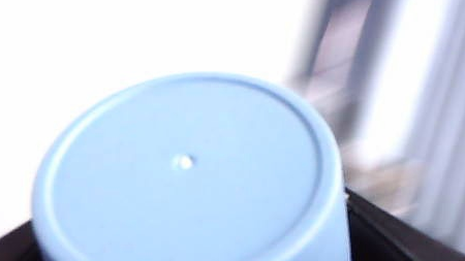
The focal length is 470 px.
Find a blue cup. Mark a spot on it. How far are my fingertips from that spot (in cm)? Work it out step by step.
Where the fingertips would meet: at (209, 199), depth ≈ 13.3 cm
Blue cup: at (187, 208), depth ≈ 8.3 cm
Ahead = object depth − fingertip depth = 8.3 − 13.3 = -5.0 cm
Right of the fingertips ≈ -0.4 cm
Down from the fingertips ≈ -0.8 cm
Total distance = √(ahead² + right² + down²) = √((-5.0)² + (-0.4)² + (-0.8)²) = 5.1 cm
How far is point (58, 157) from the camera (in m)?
0.09
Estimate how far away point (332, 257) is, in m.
0.08
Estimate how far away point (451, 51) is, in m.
1.25
